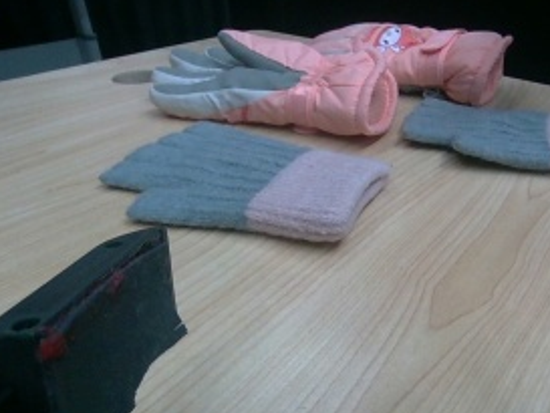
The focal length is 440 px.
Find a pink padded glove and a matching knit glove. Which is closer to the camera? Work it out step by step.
Pink padded glove: at (448, 61), depth ≈ 36.3 cm
Matching knit glove: at (220, 176), depth ≈ 24.9 cm
Comparison: 24.9 < 36.3
Closer to the camera: matching knit glove
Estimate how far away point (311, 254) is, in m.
0.210
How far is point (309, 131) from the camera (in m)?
0.325
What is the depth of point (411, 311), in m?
0.181
